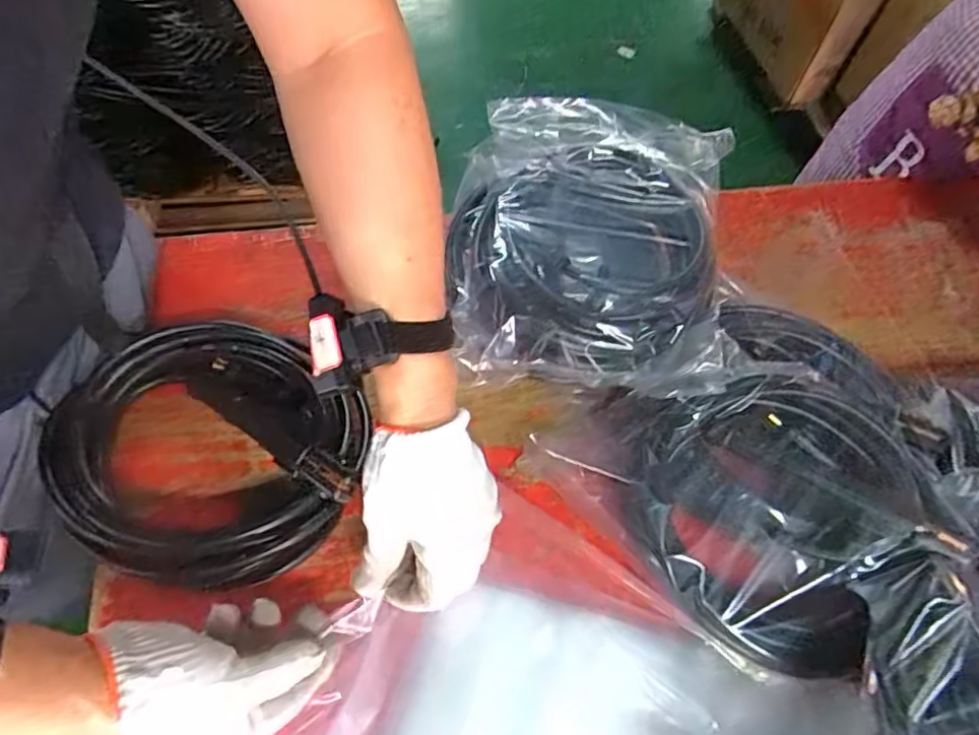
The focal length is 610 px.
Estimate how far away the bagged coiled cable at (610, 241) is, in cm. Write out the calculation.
Edges: (446, 241), (716, 243)
Actual size ≈ 25.5 cm
Size in pixels = sqrt((716 - 446)^2 + (243 - 241)^2) = 270 px
Depth = focal length * actual size / size in pixels = 610 * 25.5 / 270 = 57.6 cm
